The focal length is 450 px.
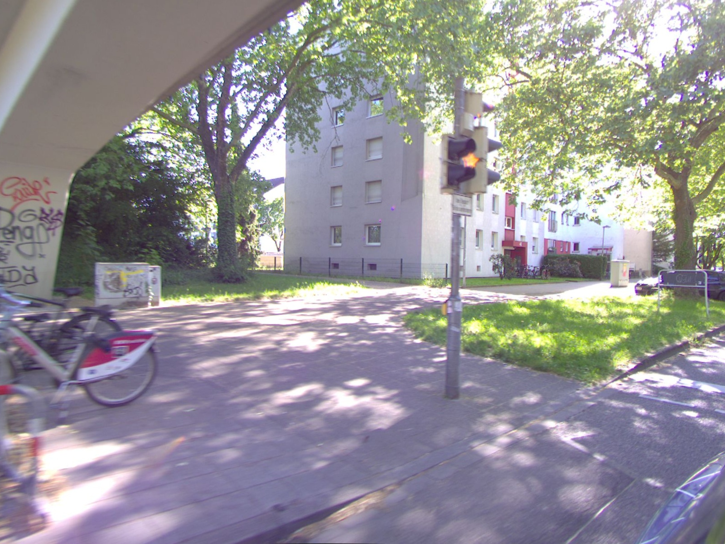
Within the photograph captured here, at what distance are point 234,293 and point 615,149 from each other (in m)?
12.5

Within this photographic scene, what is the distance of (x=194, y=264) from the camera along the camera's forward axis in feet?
80.1

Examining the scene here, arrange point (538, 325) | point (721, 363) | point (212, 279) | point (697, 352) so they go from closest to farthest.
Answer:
point (721, 363) → point (697, 352) → point (538, 325) → point (212, 279)

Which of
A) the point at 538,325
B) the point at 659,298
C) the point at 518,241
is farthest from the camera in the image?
the point at 518,241

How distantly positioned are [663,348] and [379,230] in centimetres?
2265

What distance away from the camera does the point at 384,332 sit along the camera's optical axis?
8538 mm

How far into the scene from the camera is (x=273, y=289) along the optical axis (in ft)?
47.6

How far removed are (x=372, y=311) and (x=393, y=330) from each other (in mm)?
2395

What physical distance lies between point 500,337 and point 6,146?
9.59 metres

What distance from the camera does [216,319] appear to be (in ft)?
28.9

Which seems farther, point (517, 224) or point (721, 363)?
point (517, 224)

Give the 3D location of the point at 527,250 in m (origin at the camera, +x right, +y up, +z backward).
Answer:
(13.32, 1.68, -37.60)

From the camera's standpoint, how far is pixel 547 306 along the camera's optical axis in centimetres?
1316

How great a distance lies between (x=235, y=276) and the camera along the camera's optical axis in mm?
16718

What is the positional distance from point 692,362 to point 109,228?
20348 millimetres

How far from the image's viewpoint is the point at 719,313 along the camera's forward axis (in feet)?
46.1

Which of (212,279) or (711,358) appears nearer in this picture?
(711,358)

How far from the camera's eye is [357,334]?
8219 mm

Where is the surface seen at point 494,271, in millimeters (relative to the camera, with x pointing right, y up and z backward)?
(9887, 66, -34934)

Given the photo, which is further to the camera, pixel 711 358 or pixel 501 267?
pixel 501 267

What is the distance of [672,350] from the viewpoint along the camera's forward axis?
8.46 m

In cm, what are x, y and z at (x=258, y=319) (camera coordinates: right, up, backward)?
(-213, -94, -900)

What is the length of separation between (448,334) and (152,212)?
1727 cm
